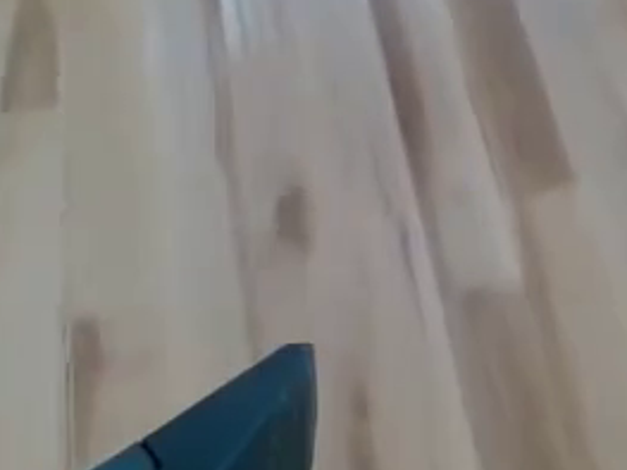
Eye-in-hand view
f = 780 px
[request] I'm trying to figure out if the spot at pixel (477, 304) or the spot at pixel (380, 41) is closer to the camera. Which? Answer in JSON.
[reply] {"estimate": "spot at pixel (477, 304)"}
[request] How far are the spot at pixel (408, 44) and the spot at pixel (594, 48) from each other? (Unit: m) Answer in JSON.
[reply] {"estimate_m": 0.110}
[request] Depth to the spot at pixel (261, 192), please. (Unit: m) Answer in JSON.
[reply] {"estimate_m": 0.410}
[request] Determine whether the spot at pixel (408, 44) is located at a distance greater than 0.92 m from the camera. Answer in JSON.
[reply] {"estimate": false}
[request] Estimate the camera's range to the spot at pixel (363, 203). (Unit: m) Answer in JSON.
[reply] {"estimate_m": 0.404}
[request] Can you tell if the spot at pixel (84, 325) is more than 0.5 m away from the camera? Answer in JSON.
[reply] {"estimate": false}
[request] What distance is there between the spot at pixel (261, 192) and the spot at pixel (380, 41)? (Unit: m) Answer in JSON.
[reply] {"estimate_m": 0.118}
